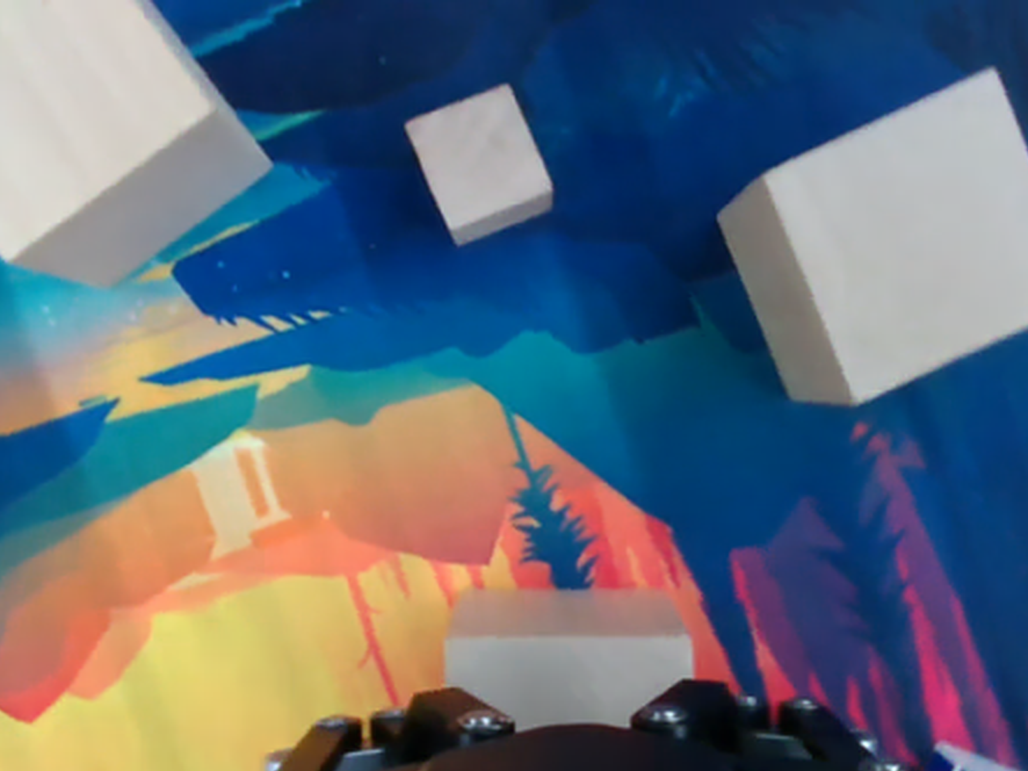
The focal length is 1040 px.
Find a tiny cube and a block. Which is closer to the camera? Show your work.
Tiny cube: pixel (486, 173), depth ≈ 27.0 cm
Block: pixel (892, 240), depth ≈ 24.4 cm
Depths: 24.4 < 27.0
Answer: block
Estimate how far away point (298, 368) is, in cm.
29.9
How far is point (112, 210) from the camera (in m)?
0.251
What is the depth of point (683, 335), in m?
0.304
